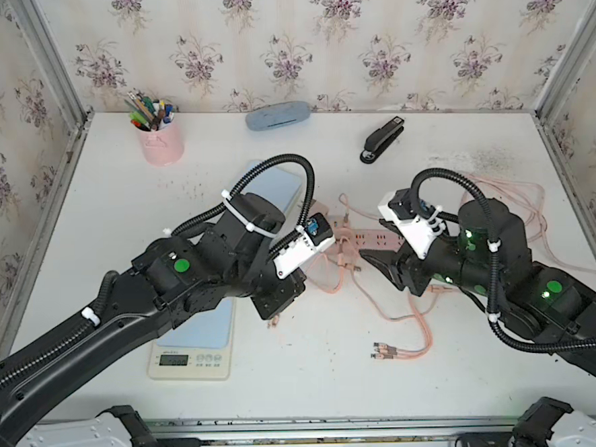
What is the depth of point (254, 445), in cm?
77.3
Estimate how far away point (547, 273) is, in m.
0.560
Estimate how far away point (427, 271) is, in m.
0.643
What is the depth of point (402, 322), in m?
0.887
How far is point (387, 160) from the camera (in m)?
1.135
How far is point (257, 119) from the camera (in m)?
1.174
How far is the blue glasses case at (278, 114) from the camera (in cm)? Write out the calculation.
True size ≈ 16.2 cm
Endpoints: (245, 121), (310, 107)
Size in the image = √((310 − 245)² + (121 − 107)²) = 66 px
Focal length ≈ 490 px
Depth = focal length × true size ÷ size in the image = 490 × 16.2 ÷ 66 = 120.3 cm
